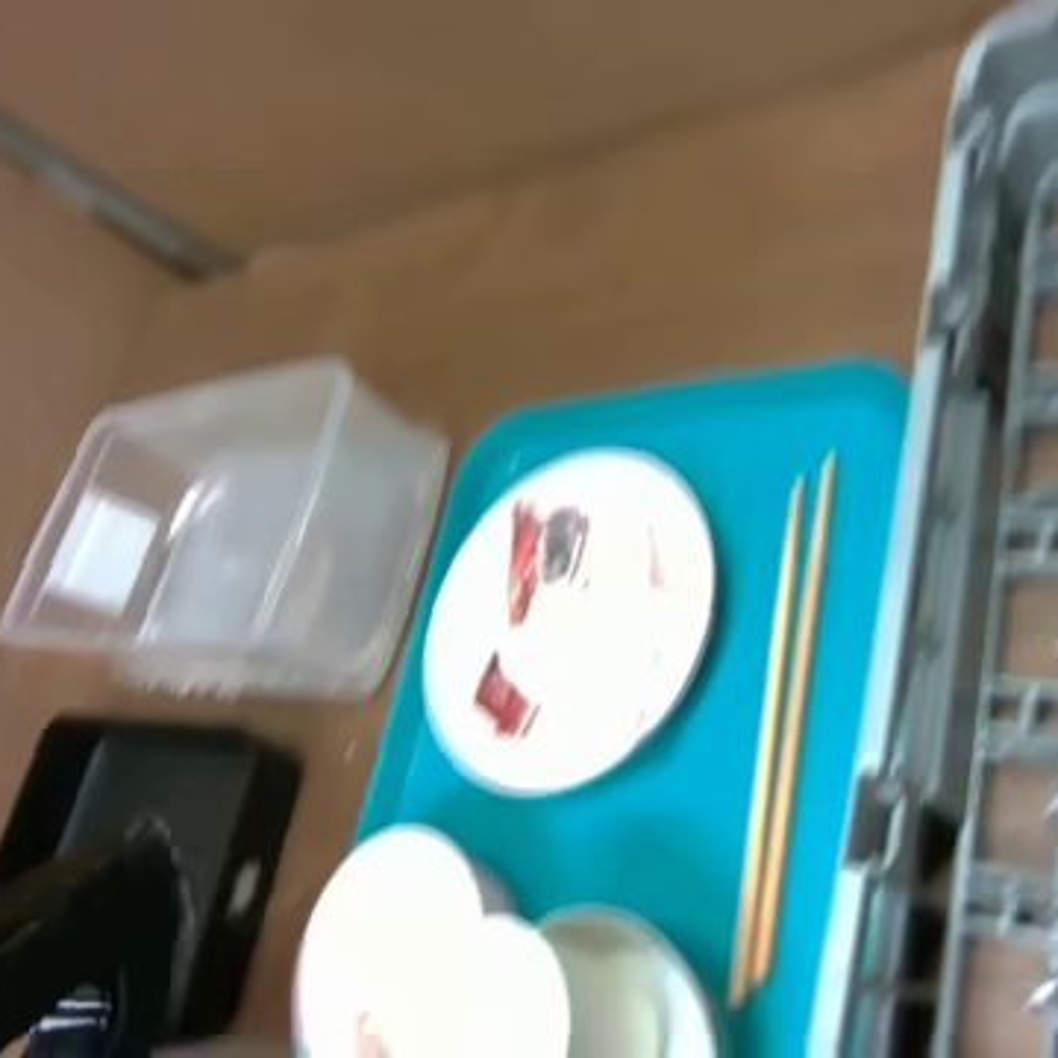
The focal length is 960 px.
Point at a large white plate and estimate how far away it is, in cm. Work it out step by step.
Position in the image: (598, 656)
Endpoints: (479, 783), (660, 466)
Size in pixels = √((660 - 479)² + (783 - 466)²) = 365 px
Real size ≈ 19.1 cm
Distance from the camera = focal length × real size / size in pixels = 960 × 19.1 / 365 = 50.2 cm
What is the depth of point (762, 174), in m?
0.60
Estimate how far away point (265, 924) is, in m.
0.56
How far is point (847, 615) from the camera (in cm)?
44.1
